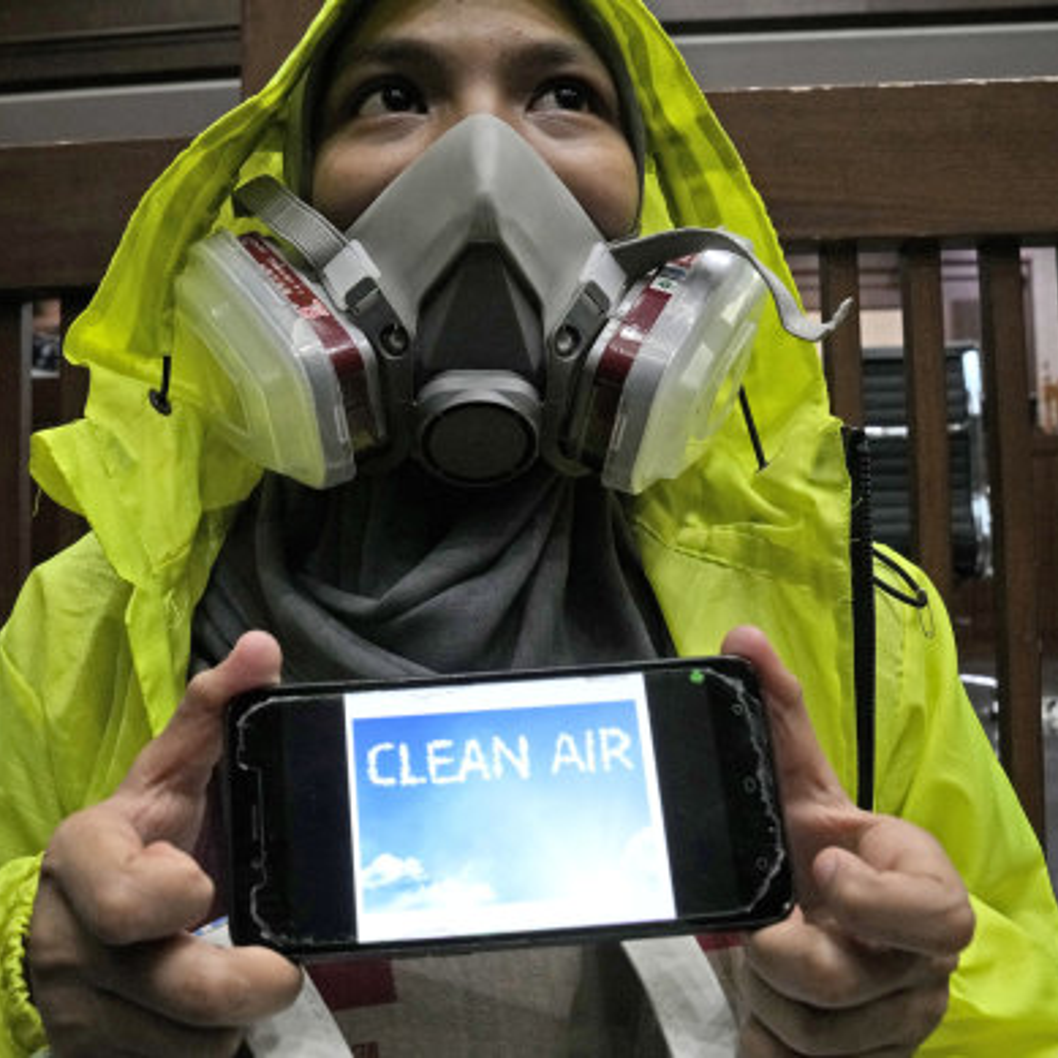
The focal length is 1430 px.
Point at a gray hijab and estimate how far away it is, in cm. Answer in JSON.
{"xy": [431, 580], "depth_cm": 50.8}
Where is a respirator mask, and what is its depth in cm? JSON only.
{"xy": [474, 327], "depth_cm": 53.1}
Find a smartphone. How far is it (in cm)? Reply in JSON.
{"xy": [501, 811], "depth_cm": 38.9}
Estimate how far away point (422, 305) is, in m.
0.540
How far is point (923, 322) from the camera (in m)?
0.762
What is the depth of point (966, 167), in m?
0.739
